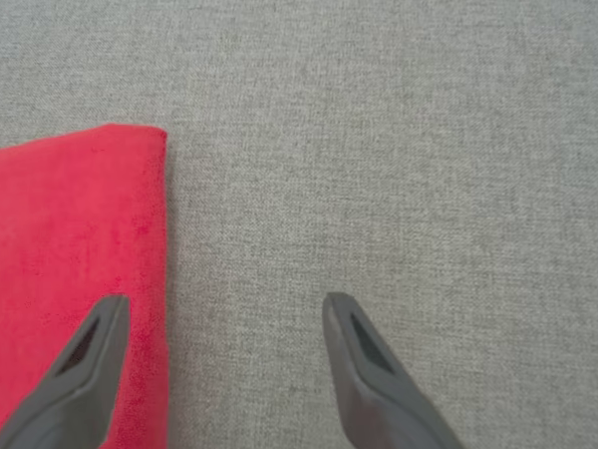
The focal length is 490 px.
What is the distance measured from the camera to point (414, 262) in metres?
0.15

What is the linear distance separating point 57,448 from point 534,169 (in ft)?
0.49

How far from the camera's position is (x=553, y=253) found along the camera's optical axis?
0.15m

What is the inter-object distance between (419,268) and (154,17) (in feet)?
0.48

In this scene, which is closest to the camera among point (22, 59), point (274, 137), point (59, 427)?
point (59, 427)

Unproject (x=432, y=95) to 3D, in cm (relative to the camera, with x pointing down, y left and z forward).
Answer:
(-4.3, -4.3, 17.2)

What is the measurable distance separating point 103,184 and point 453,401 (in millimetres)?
118

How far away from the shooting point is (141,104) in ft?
0.59

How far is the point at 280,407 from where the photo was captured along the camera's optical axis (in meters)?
0.13

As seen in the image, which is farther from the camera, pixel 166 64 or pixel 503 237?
pixel 166 64

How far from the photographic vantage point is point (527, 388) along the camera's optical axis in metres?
0.13

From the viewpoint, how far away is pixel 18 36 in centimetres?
20.4

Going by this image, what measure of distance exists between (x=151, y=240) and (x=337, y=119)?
74mm

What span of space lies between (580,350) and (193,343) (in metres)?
0.10

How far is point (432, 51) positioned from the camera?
7.10 inches

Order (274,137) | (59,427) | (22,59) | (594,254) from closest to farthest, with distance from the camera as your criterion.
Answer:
(59,427), (594,254), (274,137), (22,59)

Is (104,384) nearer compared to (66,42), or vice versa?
(104,384)

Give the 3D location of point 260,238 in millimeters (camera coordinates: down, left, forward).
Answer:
(5, 12, 153)

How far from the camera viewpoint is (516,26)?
0.18 m

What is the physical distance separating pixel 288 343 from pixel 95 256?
0.200 ft

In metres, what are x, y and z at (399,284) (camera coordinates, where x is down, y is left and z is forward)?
(0.017, -0.028, 0.144)

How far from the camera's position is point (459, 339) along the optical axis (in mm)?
138
